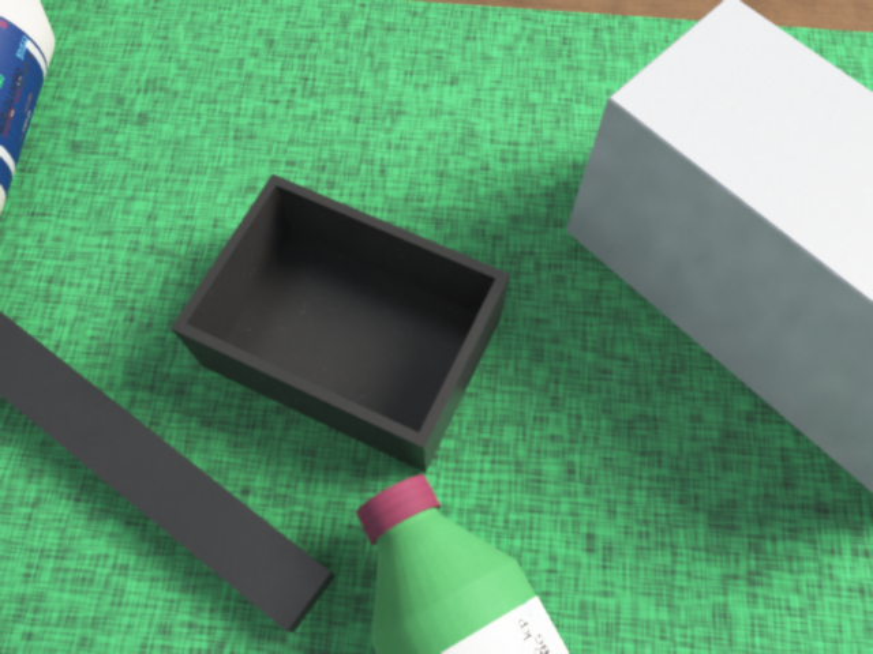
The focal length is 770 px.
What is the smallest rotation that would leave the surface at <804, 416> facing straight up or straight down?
Approx. 90 deg.
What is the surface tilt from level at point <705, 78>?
Approx. 0 deg.
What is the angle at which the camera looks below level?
Approx. 68 deg.
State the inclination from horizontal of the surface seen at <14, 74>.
Approx. 72 deg.
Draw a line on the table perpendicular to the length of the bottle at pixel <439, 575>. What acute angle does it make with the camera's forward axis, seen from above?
Approx. 62 deg.
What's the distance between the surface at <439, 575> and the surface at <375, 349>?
Approx. 117 mm.
